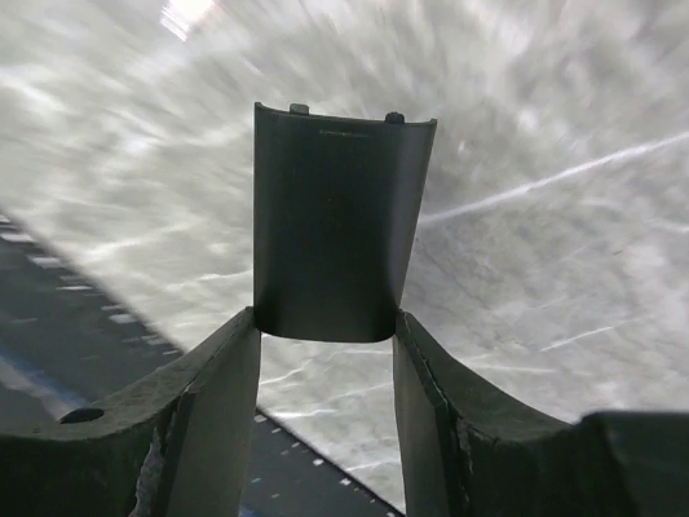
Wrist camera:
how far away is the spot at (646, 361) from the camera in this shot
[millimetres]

222 millimetres.

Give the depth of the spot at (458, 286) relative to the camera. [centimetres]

20.6 centimetres.

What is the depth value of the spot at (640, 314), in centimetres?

21.1 centimetres.

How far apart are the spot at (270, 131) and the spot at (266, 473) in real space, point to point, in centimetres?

20.6 centimetres.

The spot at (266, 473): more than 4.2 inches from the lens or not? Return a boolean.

True

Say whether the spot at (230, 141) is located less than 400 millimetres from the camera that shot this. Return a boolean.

True

